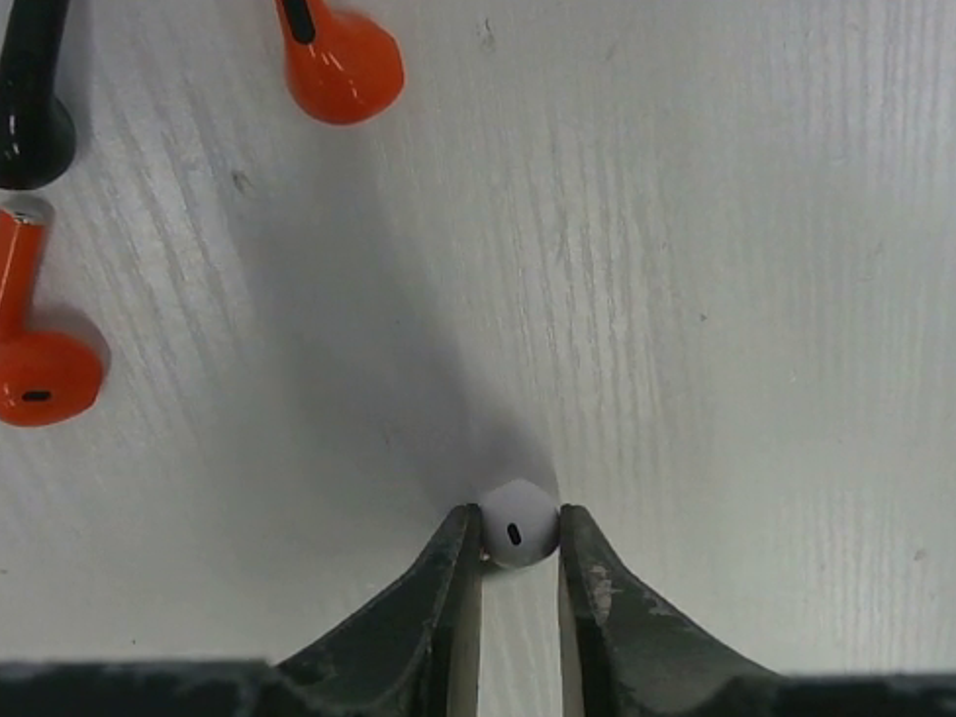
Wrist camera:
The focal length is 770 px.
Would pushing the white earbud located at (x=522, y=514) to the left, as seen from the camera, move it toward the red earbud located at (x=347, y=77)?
yes
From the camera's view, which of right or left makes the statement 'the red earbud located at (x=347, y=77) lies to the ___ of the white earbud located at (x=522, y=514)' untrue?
right
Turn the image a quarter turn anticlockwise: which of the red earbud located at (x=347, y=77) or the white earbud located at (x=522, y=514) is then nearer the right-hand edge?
the white earbud
